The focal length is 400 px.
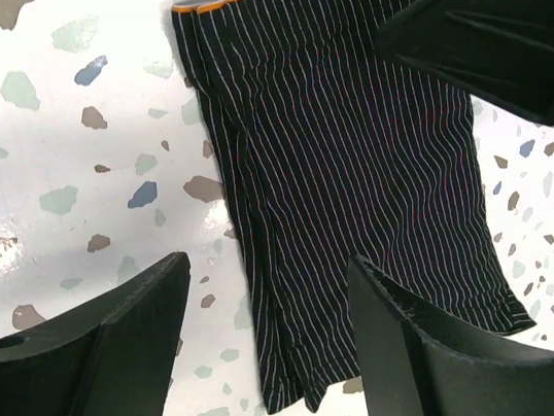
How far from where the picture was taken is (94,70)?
16.9 cm

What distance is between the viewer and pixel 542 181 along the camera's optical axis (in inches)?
12.61

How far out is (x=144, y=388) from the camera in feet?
0.339

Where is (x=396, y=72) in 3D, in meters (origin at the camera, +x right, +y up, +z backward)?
(0.067, 0.076, -0.220)

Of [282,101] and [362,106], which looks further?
[362,106]

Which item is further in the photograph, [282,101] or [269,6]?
[282,101]

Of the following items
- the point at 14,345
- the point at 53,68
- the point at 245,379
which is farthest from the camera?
the point at 245,379

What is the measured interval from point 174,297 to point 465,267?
0.738 ft

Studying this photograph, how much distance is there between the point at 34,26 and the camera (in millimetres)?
157

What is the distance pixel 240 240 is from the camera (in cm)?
21.3

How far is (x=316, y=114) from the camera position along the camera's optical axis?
210mm

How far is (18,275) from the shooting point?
17.4 cm

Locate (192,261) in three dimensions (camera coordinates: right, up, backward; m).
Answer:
(-0.043, -0.027, -0.206)

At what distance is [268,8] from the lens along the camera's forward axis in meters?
0.181

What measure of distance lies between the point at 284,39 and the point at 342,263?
129mm

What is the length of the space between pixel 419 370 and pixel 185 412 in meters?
0.189

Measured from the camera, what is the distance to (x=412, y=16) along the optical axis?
15.5cm

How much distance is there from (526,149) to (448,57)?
0.195 metres

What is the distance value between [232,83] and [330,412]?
0.725 feet

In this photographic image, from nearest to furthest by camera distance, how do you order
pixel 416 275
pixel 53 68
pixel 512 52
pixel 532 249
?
pixel 512 52
pixel 53 68
pixel 416 275
pixel 532 249

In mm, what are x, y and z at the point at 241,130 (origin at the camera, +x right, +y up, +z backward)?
(-17, 38, -195)

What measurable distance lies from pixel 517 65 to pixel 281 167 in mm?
114

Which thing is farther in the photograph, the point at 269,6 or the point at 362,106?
the point at 362,106
